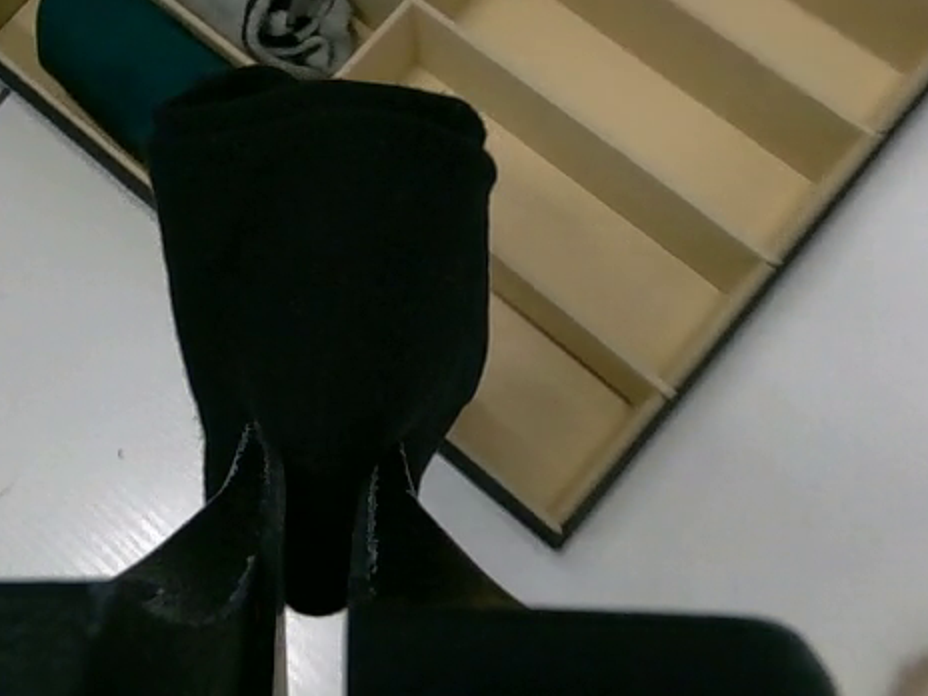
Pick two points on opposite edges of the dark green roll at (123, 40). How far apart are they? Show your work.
True size ≈ 4.8 cm
Edges: (73, 96), (157, 5)
Size in pixels = √((157 − 73)² + (96 − 5)²) = 124 px
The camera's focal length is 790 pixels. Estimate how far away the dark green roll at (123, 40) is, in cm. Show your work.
Distance from the camera = focal length × true size ÷ size in pixels = 790 × 4.8 ÷ 124 = 30.6 cm
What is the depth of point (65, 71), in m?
0.304
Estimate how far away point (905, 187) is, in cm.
30.7
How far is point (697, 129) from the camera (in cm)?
31.6
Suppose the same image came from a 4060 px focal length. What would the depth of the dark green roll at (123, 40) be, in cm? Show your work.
Distance from the camera = focal length × true size ÷ size in pixels = 4060 × 4.8 ÷ 124 = 157.2 cm
